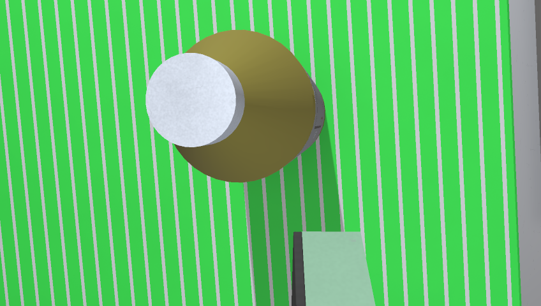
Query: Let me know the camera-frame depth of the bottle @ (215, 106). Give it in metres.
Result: 0.144 m
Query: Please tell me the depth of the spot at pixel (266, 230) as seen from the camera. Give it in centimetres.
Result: 36.5 cm
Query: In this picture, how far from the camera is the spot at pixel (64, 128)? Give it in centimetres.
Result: 38.6 cm
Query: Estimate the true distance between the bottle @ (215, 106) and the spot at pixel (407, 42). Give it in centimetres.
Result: 23.7 cm
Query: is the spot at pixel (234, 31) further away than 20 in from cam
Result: no
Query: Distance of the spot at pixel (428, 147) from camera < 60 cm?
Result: yes
